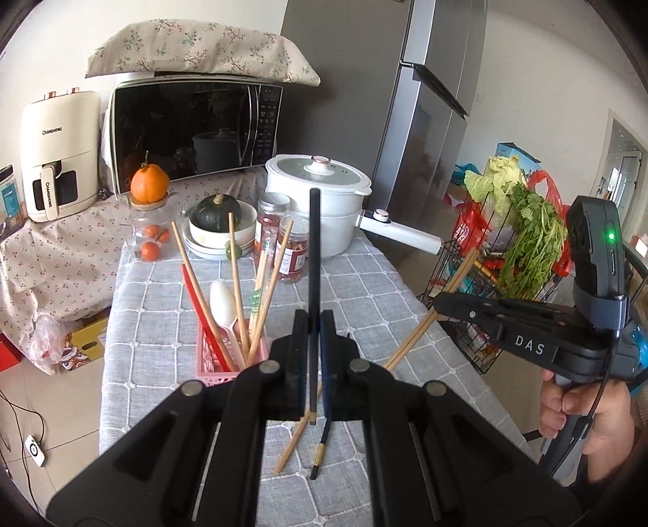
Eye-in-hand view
Question: What's the range from the camera to the black chopstick seen at (x=320, y=450)? In inches, please. Answer in JSON.
Answer: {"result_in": 9.1}

Question: Tell me how far it is between the black chopstick seen at (x=320, y=450) and the red utensil seen at (x=205, y=326). In inches, please. Answer in JSON.
Answer: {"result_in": 8.0}

Question: How far from the camera would you say the pink basket seen at (x=211, y=360) is? In inches, please. Answer in JSON.
Answer: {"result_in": 10.1}

